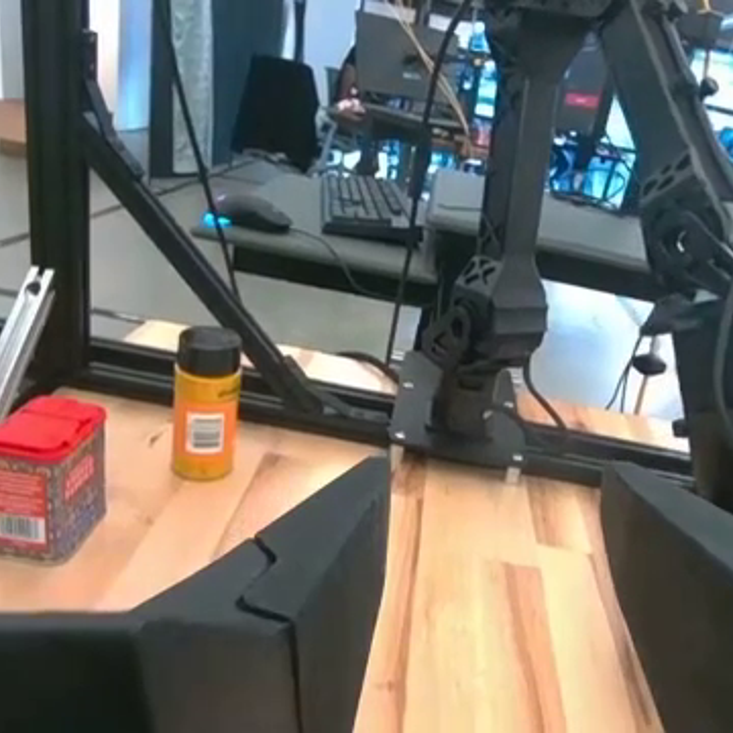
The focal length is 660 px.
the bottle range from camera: 0.482 m
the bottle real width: 0.044 m
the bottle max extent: 0.117 m
